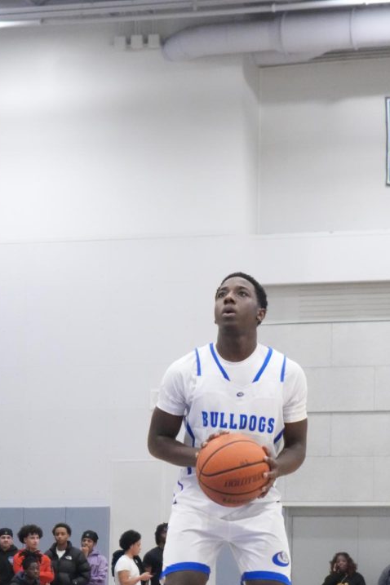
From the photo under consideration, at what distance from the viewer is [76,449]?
2141 cm

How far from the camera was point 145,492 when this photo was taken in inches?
825

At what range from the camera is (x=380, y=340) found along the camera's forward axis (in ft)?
67.8

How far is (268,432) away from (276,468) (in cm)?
34

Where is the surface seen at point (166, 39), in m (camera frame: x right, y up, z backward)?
(-0.43, 3.90, -21.90)

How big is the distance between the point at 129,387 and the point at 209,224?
2737 millimetres

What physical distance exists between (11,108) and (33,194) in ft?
4.83

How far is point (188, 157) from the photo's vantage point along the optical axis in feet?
70.9

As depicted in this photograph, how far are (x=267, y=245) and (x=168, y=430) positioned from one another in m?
15.0

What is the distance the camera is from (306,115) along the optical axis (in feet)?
72.2

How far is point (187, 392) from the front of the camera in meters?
6.24

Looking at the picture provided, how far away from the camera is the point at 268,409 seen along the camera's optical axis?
20.4 ft

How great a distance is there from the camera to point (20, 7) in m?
21.2

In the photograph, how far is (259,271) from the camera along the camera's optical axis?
21.1 metres

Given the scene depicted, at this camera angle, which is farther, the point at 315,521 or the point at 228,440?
the point at 315,521

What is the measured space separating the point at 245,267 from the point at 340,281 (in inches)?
56.6

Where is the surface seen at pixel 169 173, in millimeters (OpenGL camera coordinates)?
(-393, 1824, -21698)

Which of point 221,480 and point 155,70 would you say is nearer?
point 221,480

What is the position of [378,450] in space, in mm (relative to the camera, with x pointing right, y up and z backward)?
(2685, -2309, -20479)

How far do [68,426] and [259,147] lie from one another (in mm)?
5269

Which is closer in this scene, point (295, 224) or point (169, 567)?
point (169, 567)
